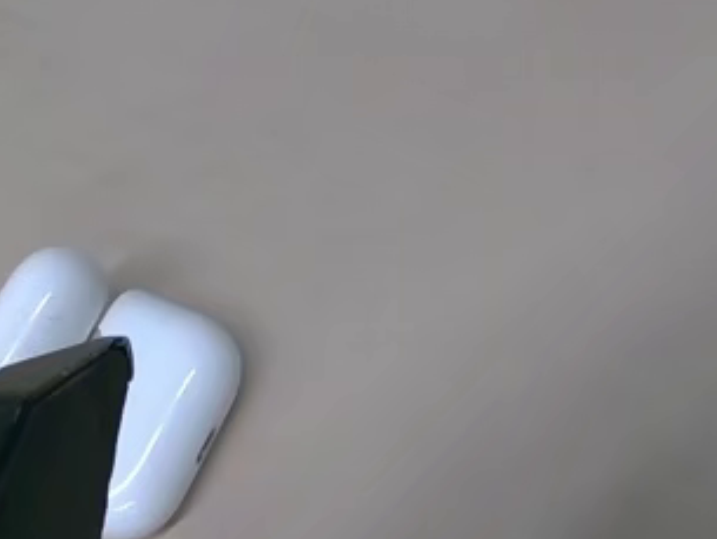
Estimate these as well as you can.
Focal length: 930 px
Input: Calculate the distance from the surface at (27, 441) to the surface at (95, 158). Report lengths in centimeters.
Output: 17.1 cm
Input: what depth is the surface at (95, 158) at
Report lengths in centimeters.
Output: 23.2 cm
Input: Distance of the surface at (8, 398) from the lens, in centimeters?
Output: 7.4 cm
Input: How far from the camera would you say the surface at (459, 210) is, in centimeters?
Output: 20.7 cm
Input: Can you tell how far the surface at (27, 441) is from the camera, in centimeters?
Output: 7.1 cm
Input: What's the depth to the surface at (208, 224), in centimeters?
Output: 21.7 cm
